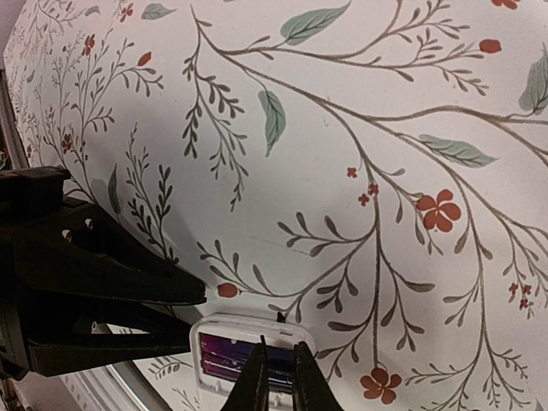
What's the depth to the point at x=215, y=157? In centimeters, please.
I'd say 12.4 centimeters.
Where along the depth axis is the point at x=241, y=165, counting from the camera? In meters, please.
Estimated at 0.119 meters.
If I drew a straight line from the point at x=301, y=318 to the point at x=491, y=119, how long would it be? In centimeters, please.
Roughly 10.4 centimeters in a straight line.
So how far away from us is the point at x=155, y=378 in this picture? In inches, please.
It's about 5.9 inches away.
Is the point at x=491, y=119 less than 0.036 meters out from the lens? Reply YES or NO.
NO
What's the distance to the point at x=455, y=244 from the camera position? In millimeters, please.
88 millimeters.
